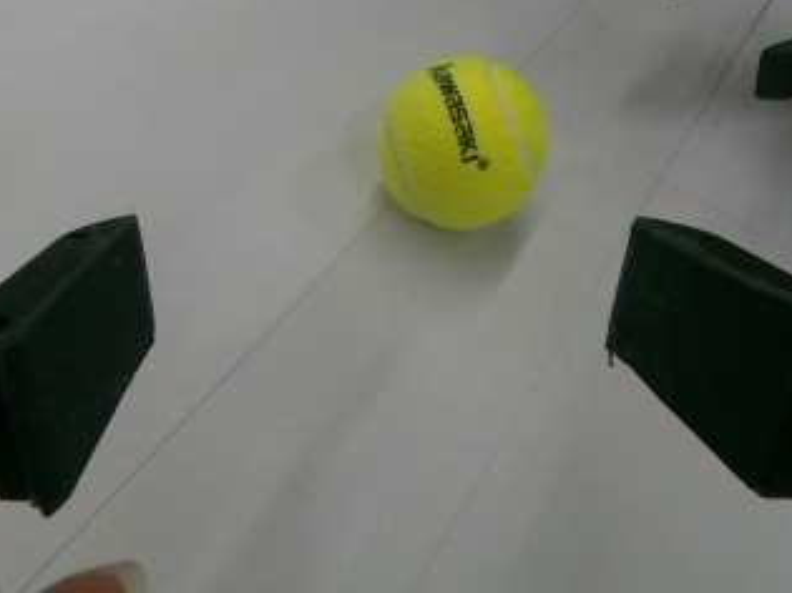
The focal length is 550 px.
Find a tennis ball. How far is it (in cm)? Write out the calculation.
Location: (463, 124)
Edge pixels: (428, 219), (494, 64)
Apparent size = √((494 - 428)² + (219 - 64)²) = 168 px
True size ≈ 6.1 cm
Distance from the camera = focal length · true size / apparent size = 550 · 6.1 / 168 = 20.0 cm
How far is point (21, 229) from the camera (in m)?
0.219
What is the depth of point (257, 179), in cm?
24.4
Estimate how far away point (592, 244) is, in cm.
24.4
